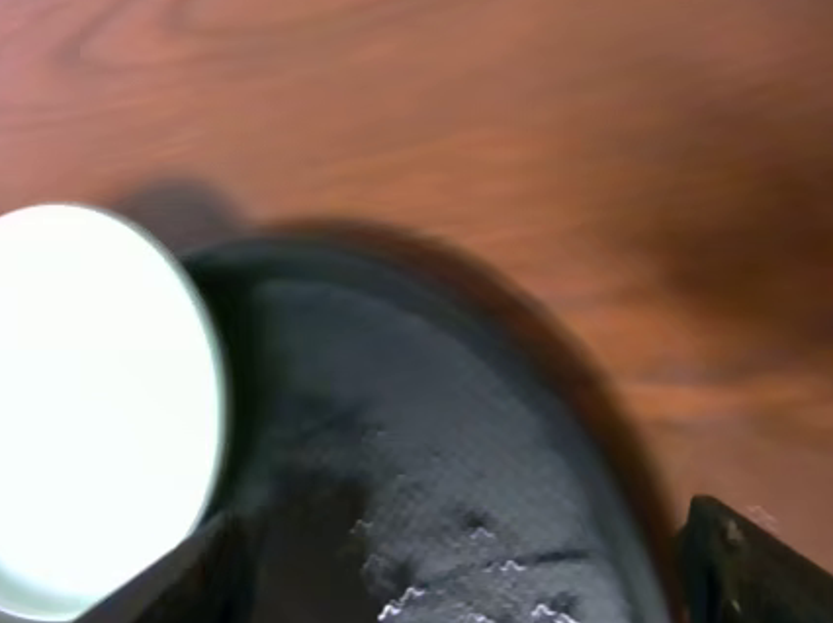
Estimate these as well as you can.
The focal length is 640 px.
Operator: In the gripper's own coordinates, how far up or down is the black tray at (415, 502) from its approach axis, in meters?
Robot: It's 0.089 meters down.
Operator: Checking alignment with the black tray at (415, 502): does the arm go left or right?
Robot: For the black tray at (415, 502), it's left.
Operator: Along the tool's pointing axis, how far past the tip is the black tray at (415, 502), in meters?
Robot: Estimated 0.117 meters.
